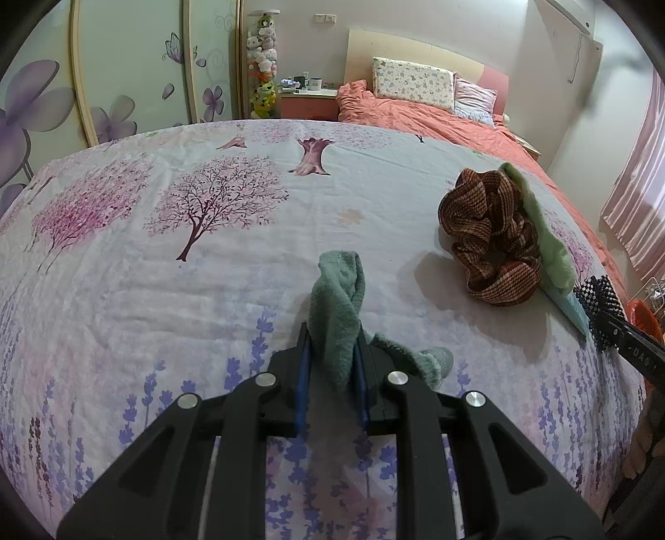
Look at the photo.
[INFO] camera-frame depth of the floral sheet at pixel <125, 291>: 13 centimeters
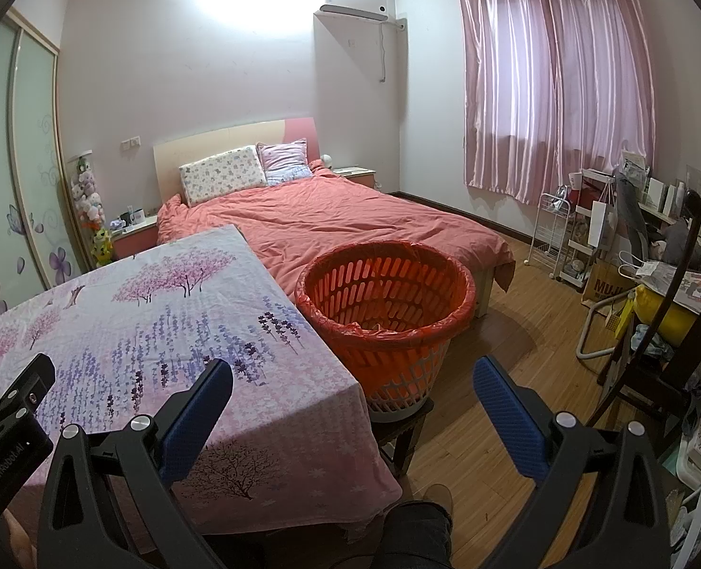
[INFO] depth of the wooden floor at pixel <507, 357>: 120 centimeters
